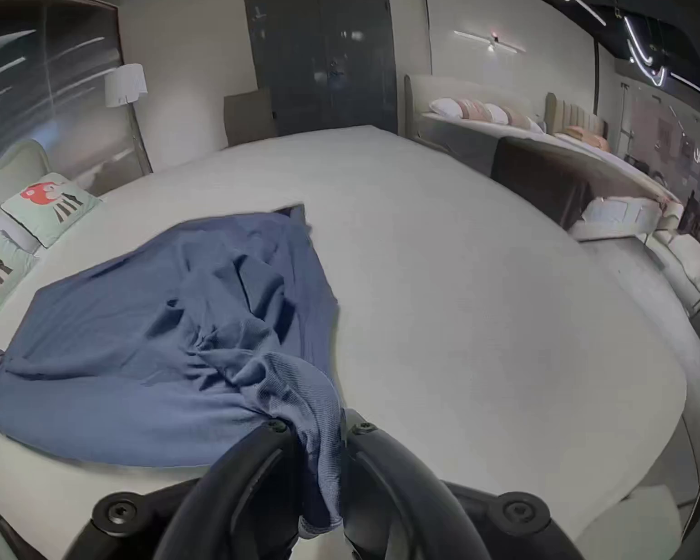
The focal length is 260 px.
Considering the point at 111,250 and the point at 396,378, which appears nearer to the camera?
the point at 396,378

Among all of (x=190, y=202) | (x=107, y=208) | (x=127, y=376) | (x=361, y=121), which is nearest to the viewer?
(x=127, y=376)

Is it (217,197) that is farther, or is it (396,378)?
(217,197)

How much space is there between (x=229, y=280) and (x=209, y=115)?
2769 millimetres

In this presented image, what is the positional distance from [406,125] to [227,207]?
2879 mm

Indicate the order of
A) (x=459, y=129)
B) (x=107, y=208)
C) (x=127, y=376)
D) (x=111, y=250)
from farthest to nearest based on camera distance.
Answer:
(x=459, y=129), (x=107, y=208), (x=111, y=250), (x=127, y=376)

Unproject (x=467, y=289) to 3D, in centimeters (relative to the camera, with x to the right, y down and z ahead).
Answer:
(11.5, 0.8, 23.8)

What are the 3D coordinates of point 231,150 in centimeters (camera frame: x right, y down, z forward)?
(-52.9, -61.1, 102.1)

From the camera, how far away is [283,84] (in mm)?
2096

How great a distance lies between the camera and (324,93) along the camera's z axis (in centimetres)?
225.8

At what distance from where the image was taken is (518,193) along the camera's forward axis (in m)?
1.311

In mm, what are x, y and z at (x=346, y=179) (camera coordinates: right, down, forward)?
(-4, -198, 489)

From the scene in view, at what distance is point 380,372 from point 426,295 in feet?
0.303

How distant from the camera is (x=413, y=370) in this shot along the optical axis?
17.3 cm

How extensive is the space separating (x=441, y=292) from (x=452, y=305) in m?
0.020

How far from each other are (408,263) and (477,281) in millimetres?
75

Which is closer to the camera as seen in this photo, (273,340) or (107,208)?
(273,340)

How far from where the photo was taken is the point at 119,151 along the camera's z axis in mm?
1554

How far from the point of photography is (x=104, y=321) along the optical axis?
21.1 cm

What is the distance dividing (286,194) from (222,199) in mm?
142

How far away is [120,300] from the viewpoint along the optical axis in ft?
0.771

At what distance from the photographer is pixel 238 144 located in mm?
1642

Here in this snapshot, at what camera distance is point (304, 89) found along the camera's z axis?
218.6cm
